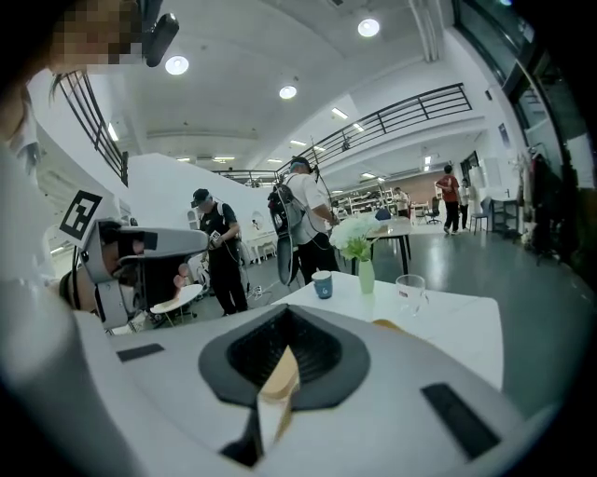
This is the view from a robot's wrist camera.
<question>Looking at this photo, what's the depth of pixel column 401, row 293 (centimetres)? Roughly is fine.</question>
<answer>29 cm.</answer>
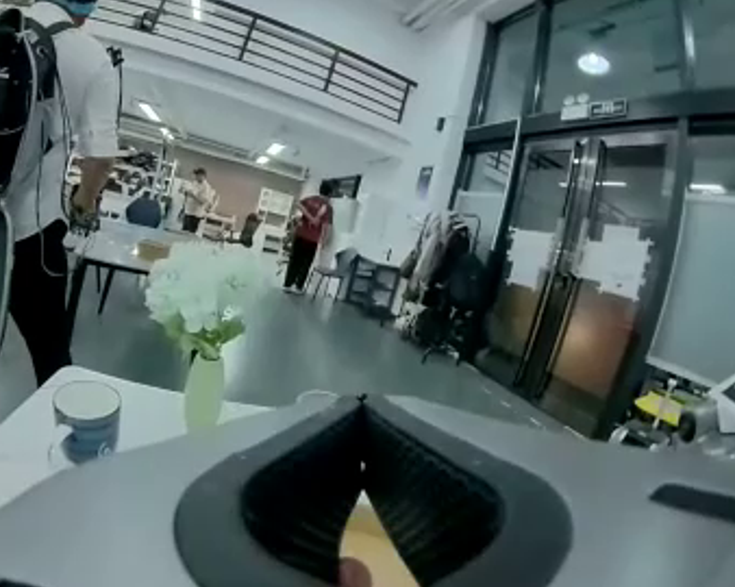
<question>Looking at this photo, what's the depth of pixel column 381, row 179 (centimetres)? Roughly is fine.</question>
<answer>475 cm.</answer>
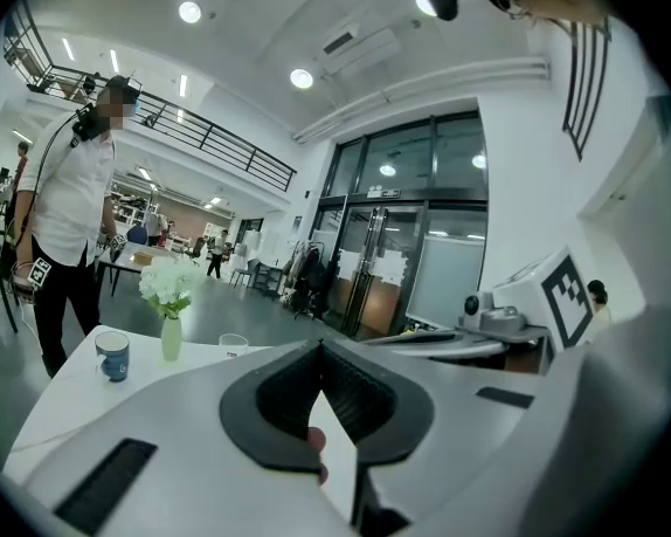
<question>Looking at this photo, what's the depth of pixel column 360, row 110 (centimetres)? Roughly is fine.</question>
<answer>297 cm.</answer>
